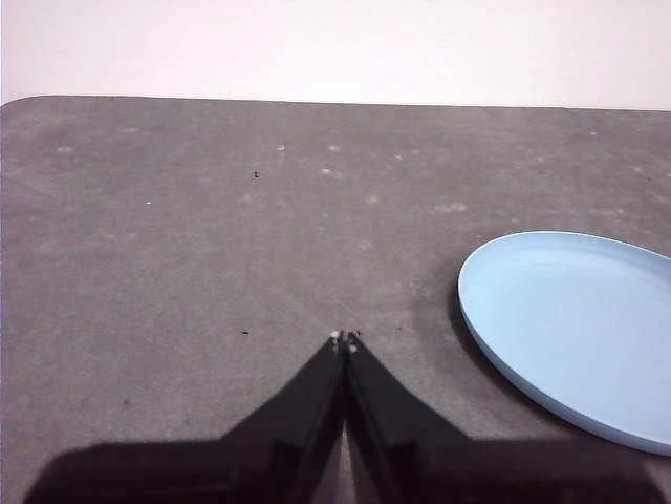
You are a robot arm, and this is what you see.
[request] Find the wide light-blue matte plate and give the pixel.
[reply] column 577, row 327
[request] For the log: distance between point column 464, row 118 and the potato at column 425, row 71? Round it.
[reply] Can't see any potato.
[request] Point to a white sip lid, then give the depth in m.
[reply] No white sip lid in this image.
[request] Need to know if point column 373, row 320 is further from the camera than point column 207, row 144. True or false?
[reply] False.
